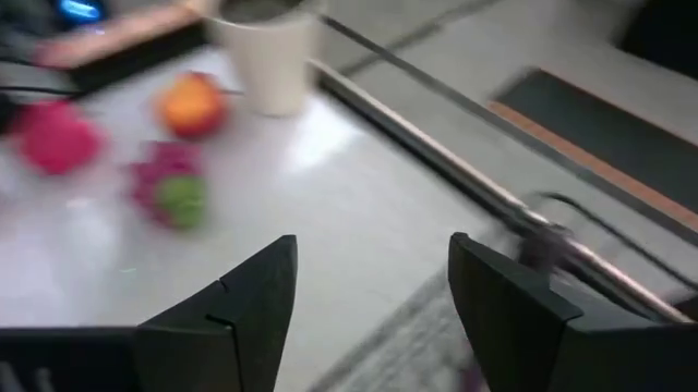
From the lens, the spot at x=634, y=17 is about 1.87m away.
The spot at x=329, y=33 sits 2.11m from the camera.
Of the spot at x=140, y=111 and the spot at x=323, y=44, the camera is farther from the spot at x=323, y=44.
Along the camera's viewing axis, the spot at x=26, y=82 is 0.47m out.
